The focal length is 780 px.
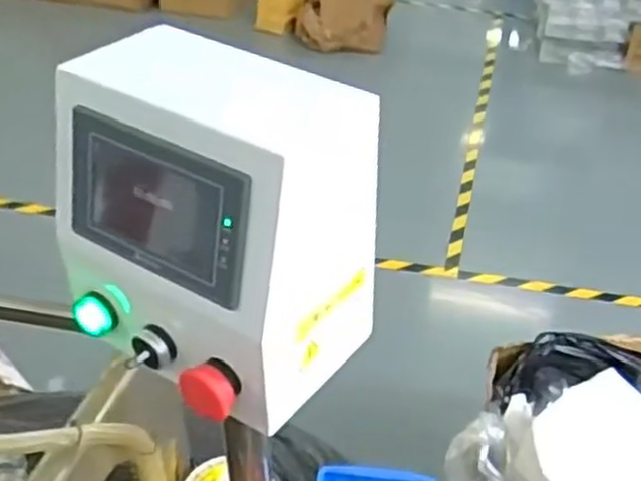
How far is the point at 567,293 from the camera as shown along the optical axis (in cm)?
222.3

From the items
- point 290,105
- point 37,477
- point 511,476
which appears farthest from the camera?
point 511,476

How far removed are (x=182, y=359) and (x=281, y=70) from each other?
20.2cm

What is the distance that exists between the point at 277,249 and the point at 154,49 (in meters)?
0.16

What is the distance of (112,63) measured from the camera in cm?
50.3

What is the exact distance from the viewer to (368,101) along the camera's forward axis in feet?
1.56

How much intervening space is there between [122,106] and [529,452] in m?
0.81

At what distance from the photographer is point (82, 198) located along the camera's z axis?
520mm

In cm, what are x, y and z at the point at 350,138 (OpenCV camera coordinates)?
(2.0, -6.2, 47.5)

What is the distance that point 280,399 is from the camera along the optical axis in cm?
50.7

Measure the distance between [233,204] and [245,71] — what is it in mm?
101

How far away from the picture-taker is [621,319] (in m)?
2.17

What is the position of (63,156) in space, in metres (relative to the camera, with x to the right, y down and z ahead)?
(-0.159, -0.053, 0.521)

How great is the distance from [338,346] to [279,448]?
3.088ft

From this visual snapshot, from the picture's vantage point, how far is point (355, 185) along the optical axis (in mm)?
499

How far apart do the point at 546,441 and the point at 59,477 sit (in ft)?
2.19

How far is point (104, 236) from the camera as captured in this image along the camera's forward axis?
0.52 meters

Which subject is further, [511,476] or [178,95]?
[511,476]

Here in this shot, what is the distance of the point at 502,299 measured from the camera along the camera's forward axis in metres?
2.26

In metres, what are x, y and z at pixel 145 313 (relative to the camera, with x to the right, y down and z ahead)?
(-0.118, 0.051, 0.561)

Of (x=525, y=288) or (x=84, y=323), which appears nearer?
(x=84, y=323)

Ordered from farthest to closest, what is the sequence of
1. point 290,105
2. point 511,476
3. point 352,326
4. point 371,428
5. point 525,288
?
point 525,288
point 371,428
point 511,476
point 352,326
point 290,105

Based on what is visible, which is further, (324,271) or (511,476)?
(511,476)
